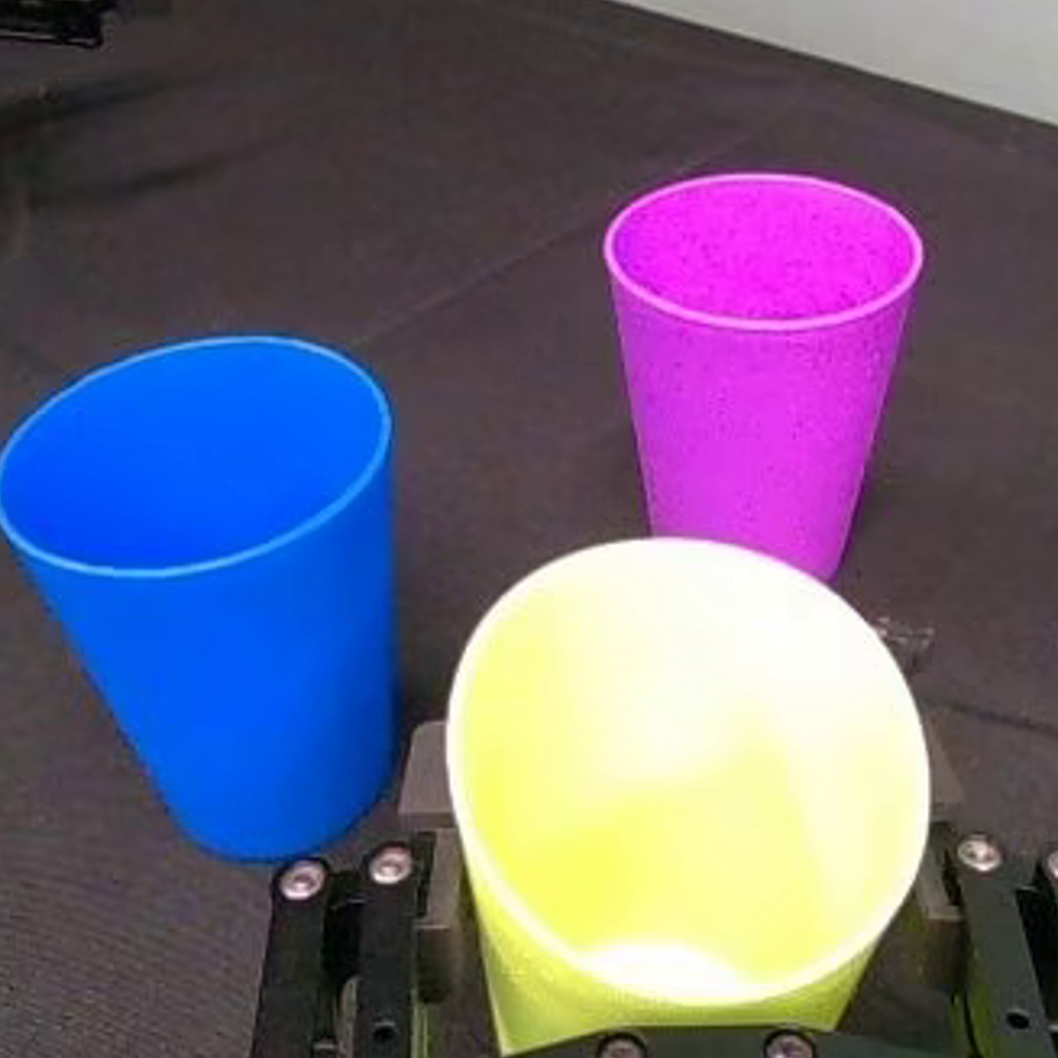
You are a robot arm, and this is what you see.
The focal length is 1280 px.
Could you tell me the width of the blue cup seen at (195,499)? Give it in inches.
2.2 in
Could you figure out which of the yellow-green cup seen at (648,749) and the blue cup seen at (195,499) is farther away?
The blue cup
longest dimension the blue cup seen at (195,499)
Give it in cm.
9.2 cm
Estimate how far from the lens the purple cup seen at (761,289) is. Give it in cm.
30.1 cm
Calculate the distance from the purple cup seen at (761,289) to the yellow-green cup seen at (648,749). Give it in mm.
144 mm
